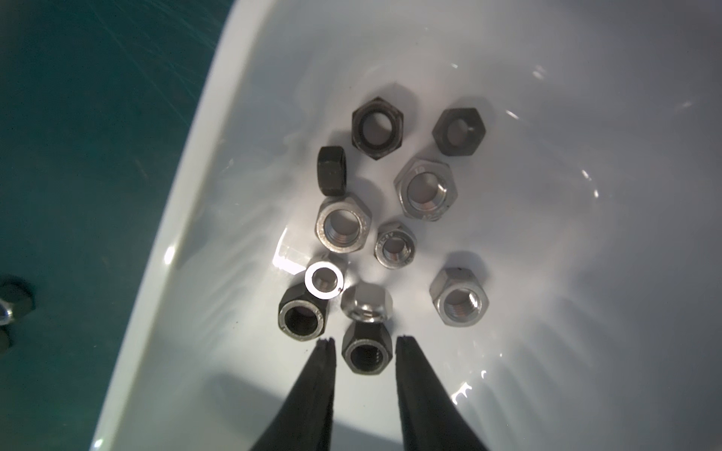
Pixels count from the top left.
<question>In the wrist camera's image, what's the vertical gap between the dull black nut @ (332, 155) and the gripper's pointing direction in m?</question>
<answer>0.063 up</answer>
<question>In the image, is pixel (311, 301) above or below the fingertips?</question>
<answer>above</answer>
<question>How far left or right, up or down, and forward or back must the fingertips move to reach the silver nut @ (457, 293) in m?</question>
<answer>0.044 right, 0.000 up, 0.037 forward</answer>
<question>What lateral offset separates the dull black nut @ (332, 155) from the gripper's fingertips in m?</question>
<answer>0.016 left</answer>
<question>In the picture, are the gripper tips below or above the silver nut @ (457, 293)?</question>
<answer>below</answer>
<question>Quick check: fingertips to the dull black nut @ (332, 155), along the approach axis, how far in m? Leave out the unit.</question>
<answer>0.042</answer>
